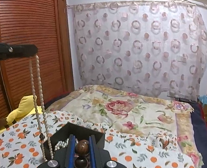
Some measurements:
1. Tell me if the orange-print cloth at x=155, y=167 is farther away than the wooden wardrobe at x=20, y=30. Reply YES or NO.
NO
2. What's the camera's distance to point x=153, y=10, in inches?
66.1 in
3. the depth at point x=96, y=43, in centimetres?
219.1 cm
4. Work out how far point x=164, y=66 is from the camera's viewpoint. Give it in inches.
74.2 in
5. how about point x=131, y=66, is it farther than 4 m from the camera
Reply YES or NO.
NO
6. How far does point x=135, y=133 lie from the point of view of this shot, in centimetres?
80.8 cm
